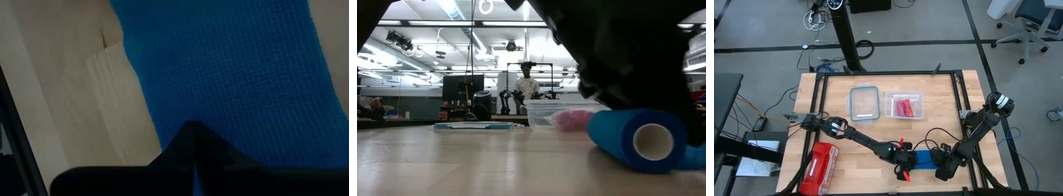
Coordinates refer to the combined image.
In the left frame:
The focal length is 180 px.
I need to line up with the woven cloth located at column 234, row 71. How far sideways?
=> Right: 2.2cm.
